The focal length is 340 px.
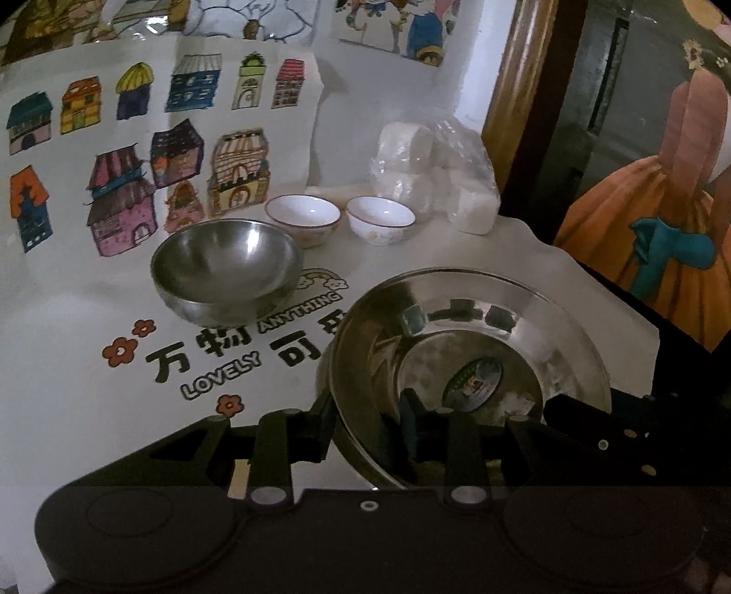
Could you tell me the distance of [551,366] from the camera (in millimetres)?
184

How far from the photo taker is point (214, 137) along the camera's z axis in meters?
0.299

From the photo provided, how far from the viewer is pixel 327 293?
0.320 metres

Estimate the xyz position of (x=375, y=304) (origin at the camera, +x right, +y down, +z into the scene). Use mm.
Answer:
(4, -5, 192)

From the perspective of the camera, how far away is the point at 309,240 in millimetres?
353

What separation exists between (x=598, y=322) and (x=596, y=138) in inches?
19.59

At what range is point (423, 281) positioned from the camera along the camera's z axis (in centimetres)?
20.5

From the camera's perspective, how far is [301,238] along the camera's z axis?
0.348m

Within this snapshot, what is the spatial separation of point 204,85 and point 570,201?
78.2 centimetres

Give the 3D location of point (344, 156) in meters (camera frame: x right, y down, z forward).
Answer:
(-0.035, -0.226, 0.451)

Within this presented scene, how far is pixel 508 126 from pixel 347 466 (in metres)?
0.596

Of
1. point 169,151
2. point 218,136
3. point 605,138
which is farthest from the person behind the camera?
point 605,138

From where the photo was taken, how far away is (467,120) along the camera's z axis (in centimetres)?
56.2

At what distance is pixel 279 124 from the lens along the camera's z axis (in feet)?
1.135

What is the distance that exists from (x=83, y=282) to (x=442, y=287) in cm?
33.4

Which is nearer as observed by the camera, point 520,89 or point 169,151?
point 169,151

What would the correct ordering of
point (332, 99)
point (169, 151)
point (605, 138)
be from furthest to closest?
point (605, 138)
point (332, 99)
point (169, 151)

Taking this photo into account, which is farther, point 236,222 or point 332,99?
point 332,99

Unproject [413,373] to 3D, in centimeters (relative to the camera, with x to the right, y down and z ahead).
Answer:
(2.4, 3.1, 18.1)

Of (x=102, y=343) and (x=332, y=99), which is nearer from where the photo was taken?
(x=102, y=343)

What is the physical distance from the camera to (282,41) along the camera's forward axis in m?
0.274

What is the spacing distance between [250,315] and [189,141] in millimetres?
207
